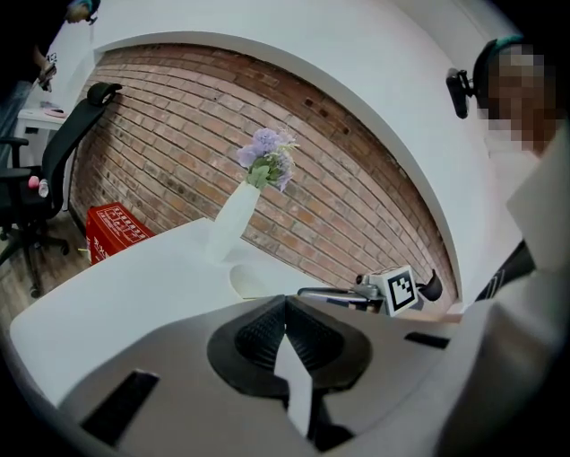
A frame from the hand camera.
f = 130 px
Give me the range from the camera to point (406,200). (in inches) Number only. 23.0
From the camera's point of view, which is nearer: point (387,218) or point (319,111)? point (319,111)
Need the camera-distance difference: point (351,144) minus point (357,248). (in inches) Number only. -4.9
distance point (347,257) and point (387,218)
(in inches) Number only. 11.6
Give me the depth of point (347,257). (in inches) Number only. 24.7
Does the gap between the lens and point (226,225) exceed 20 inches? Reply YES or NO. NO
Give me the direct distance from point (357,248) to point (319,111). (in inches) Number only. 25.3
